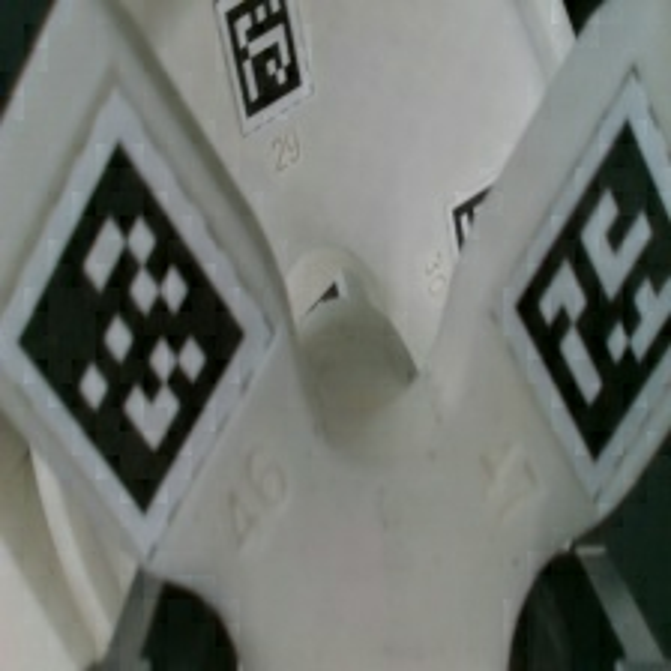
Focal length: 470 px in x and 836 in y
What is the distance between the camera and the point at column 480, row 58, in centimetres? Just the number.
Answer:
16.5
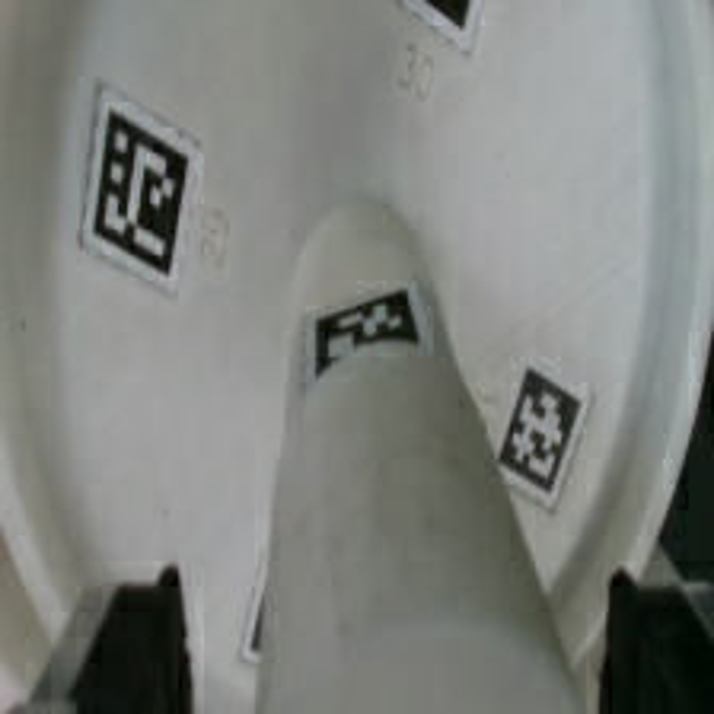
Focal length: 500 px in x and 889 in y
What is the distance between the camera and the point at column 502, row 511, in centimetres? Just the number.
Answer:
6.7
